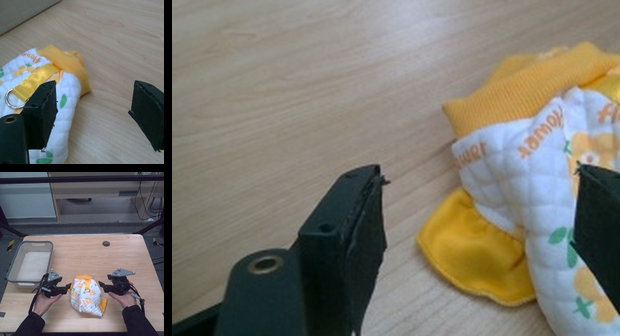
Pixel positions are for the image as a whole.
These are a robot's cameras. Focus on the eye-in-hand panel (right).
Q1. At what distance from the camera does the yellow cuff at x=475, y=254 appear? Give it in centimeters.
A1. 16.5

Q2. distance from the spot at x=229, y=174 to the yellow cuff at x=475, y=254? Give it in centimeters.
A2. 13.3

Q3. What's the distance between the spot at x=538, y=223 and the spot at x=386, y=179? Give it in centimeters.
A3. 8.6

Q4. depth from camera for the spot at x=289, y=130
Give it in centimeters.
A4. 22.2

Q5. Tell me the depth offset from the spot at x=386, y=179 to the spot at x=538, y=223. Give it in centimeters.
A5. -6.0

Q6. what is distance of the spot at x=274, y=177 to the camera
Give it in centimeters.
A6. 20.5

